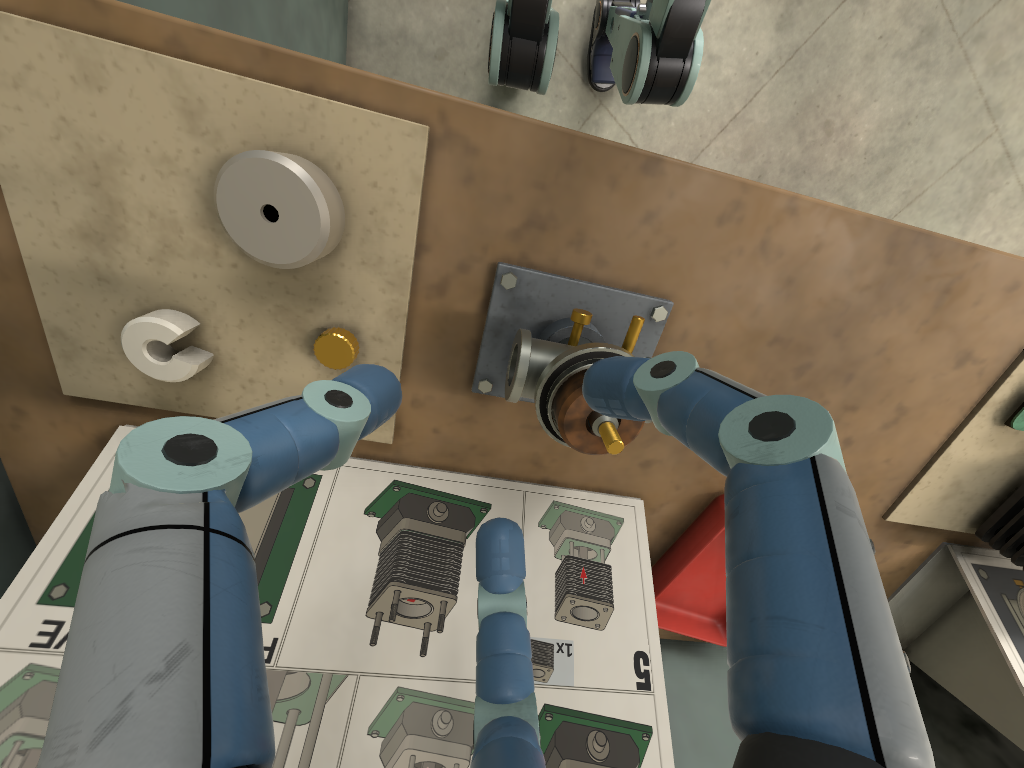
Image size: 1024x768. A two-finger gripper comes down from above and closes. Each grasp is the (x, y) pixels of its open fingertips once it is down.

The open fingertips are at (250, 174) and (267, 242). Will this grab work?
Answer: No

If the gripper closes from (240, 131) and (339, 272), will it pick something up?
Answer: Yes

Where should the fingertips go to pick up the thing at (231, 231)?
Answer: [[260, 128], [314, 278]]

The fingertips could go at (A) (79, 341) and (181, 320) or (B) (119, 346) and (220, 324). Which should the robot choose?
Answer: B

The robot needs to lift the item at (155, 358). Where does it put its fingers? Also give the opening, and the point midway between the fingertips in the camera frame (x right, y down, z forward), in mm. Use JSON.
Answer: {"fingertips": [[132, 298], [211, 384]], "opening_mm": 67, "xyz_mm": [-225, -27, 267]}

